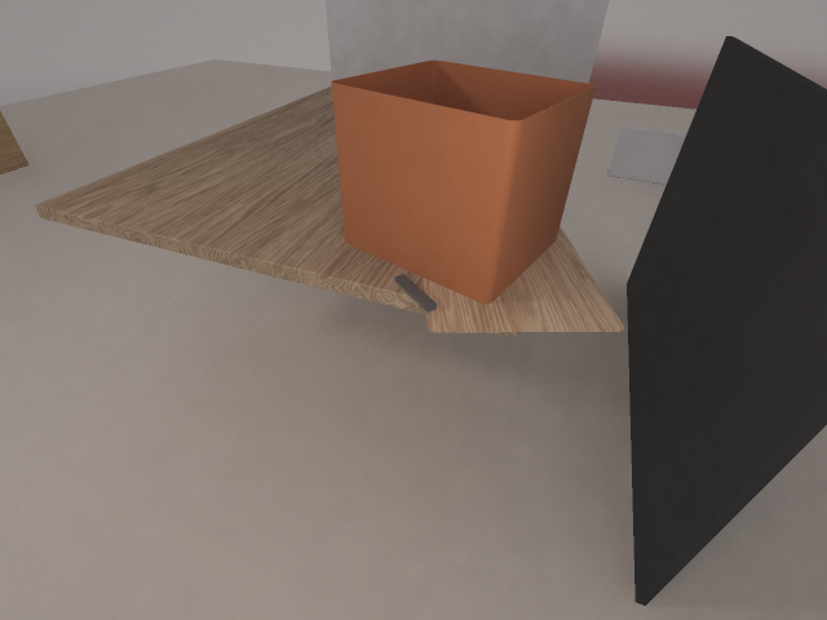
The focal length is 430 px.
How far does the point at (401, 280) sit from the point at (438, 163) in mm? 184
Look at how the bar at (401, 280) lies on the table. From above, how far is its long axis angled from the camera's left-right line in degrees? 57
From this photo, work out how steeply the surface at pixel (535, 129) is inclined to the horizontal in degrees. 90
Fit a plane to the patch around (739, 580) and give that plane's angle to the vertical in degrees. 90
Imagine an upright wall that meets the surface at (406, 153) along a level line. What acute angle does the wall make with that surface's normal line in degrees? 90
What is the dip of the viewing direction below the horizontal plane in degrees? 38
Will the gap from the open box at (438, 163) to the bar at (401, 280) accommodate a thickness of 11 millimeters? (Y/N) Y
